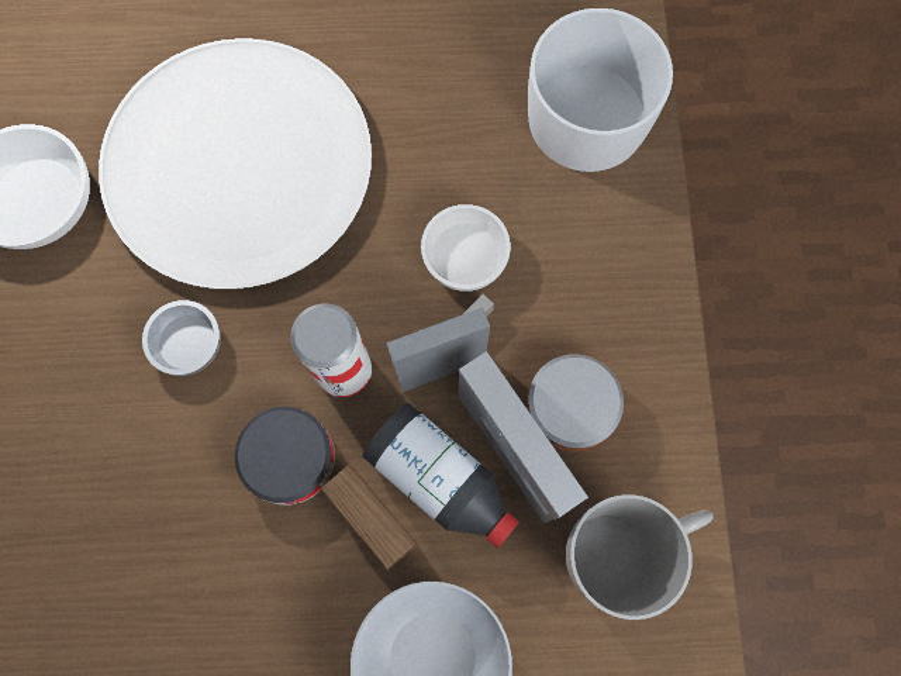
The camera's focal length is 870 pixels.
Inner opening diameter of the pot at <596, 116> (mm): 123
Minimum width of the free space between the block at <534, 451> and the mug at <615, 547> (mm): 9
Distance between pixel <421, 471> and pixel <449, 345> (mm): 111
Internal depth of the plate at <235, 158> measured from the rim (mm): 14
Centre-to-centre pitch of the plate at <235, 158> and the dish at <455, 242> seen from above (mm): 244
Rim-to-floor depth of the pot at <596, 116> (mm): 85
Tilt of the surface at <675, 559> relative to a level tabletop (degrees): 86
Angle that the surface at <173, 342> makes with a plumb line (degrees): 90
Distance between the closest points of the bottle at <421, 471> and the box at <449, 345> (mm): 18
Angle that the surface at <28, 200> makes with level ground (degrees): 0
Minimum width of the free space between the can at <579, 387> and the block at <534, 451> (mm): 13
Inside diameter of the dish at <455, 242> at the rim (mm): 76
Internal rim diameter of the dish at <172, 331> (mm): 62
